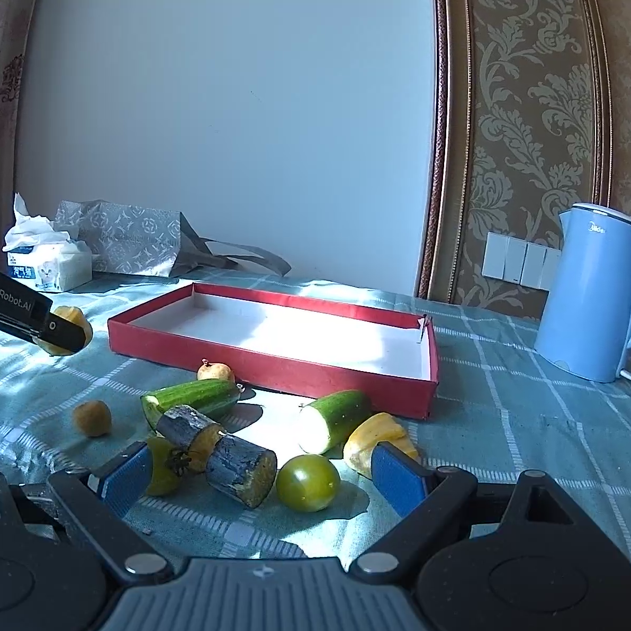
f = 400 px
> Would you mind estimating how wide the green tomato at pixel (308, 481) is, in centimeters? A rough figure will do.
The green tomato at pixel (308, 481): about 3 cm.
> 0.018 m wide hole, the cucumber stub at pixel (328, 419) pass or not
Nope.
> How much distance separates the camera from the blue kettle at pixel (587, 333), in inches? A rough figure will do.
The blue kettle at pixel (587, 333) sits about 15 in away.
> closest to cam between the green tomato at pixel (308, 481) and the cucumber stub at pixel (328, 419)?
That's the green tomato.
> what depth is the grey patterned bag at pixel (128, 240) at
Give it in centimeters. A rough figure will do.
Approximately 66 cm.
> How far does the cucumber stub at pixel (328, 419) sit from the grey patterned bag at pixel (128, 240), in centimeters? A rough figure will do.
55 cm
